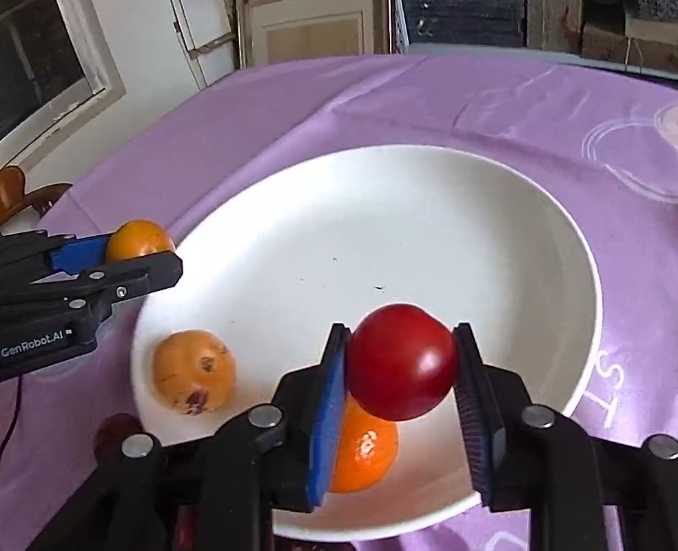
How far does the pale spotted fruit at x=193, y=372 lie from the point of view of this shot? Give it in metres. Roughly is fine.
0.19 m
distance from camera to the red fruit at x=403, y=361? Give it in metres. Roughly is fine.
0.10 m
Give an estimate of the distance between the pale spotted fruit at x=193, y=372 and the red fruit at x=403, y=361. Give it in metres. Roughly is fine.
0.13 m
For this image, determine the depth of point x=55, y=139. Give it in metres. Roughly is fine.
1.08 m
Which one is deeper in the image, point x=131, y=392 or point x=95, y=148?
point x=95, y=148
Using depth, how far is point x=95, y=148 from point x=476, y=328? Give it in metres. Roughly is fine.
1.40 m
What's the distance from my viewpoint to point x=476, y=328? Give it in metres. Roughly is fine.
0.21 m
Point x=169, y=45 is how far from the camera? Give it in metres. Roughly is fine.
1.28 m
